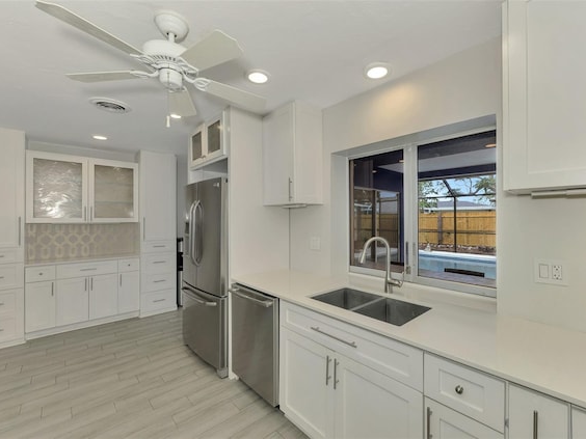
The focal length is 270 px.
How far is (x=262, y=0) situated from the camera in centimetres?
125

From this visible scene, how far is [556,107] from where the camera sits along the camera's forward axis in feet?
3.48

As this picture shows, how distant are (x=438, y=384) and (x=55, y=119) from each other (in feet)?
12.4

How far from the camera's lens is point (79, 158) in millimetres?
3559

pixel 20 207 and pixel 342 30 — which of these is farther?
pixel 20 207

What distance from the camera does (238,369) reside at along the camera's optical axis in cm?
228

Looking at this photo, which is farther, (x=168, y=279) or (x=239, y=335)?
(x=168, y=279)

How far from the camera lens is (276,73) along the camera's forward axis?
1883 millimetres

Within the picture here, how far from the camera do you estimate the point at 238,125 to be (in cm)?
248

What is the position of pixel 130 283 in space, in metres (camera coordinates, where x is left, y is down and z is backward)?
(2.26, 0.89, -3.85)

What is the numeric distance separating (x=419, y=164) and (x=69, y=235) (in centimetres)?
444

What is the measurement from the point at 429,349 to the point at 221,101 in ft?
7.47

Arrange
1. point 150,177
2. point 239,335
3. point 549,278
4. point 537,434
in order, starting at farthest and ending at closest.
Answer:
point 150,177 → point 239,335 → point 549,278 → point 537,434

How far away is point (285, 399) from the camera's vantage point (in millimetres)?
1866

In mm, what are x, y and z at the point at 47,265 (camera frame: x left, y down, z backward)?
(2924, 542, -3304)

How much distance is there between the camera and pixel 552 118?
1.07m

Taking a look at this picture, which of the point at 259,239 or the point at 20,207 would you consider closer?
the point at 259,239

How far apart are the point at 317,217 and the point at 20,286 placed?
3.43 metres

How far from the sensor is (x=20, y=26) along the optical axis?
1420 mm

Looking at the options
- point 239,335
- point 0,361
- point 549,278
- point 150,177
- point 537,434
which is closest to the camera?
point 537,434

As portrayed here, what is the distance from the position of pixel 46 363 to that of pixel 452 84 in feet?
13.6

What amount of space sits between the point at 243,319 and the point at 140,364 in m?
1.29

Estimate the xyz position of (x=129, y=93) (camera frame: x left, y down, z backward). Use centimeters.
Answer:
(131, -101, -222)
